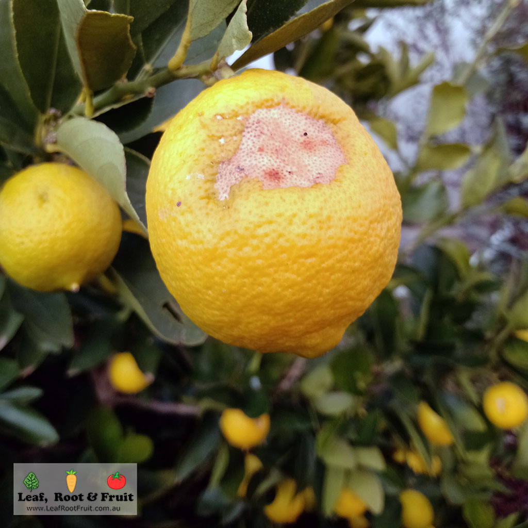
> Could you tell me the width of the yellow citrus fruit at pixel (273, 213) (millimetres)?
76
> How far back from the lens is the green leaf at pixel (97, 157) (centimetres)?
16.1
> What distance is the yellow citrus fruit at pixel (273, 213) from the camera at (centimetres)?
14.7
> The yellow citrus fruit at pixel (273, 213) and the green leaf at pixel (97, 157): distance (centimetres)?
5.9
